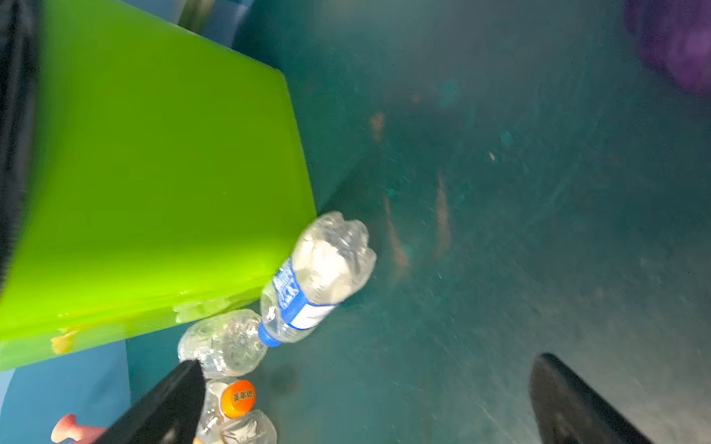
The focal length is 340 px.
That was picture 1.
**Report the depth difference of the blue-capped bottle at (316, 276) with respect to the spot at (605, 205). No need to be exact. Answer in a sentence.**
The difference in camera distance, the blue-capped bottle at (316, 276) minus the spot at (605, 205), is 8 centimetres.

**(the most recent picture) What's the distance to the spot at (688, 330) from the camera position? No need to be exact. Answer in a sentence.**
Seen from the camera, the spot at (688, 330) lies at a depth of 16 centimetres.

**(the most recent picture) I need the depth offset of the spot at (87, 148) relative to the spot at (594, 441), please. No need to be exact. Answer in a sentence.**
The distance from the camera to the spot at (87, 148) exceeds that to the spot at (594, 441) by 14 centimetres.

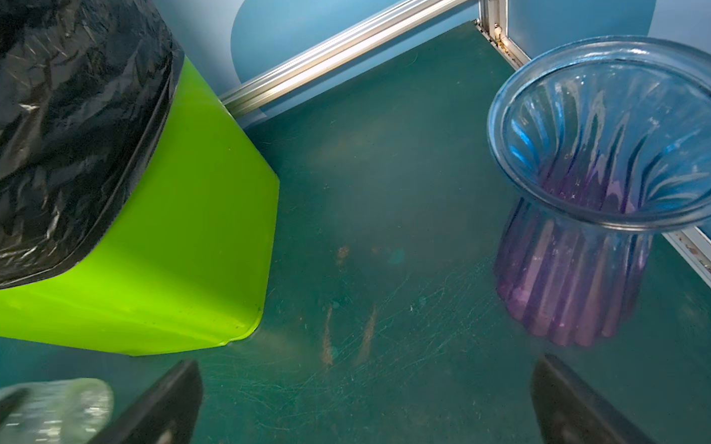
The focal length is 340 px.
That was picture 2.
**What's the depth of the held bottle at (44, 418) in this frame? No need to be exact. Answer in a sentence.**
The depth of the held bottle at (44, 418) is 37 centimetres.

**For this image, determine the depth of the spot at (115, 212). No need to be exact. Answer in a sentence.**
Along the camera's viewing axis, the spot at (115, 212) is 24 centimetres out.

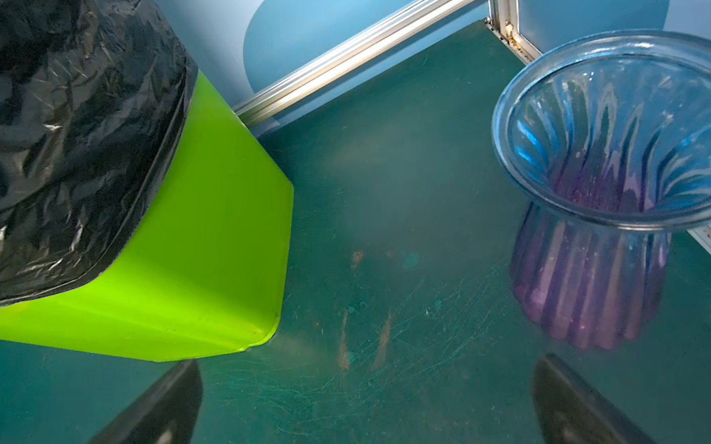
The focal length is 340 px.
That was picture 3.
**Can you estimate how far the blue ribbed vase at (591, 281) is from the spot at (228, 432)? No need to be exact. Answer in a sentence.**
The Euclidean distance from the spot at (228, 432) to the blue ribbed vase at (591, 281) measures 38 centimetres.

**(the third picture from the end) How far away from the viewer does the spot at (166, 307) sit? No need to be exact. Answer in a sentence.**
The spot at (166, 307) appears at a camera distance of 27 centimetres.

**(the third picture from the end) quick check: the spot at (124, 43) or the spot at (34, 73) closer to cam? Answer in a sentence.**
Between the spot at (124, 43) and the spot at (34, 73), the one that comes first in depth is the spot at (34, 73).

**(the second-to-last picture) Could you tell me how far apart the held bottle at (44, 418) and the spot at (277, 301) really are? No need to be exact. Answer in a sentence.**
The straight-line distance between the held bottle at (44, 418) and the spot at (277, 301) is 25 centimetres.

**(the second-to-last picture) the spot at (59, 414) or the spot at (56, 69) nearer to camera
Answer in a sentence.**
Of the spot at (59, 414) and the spot at (56, 69), the camera is closer to the spot at (56, 69).

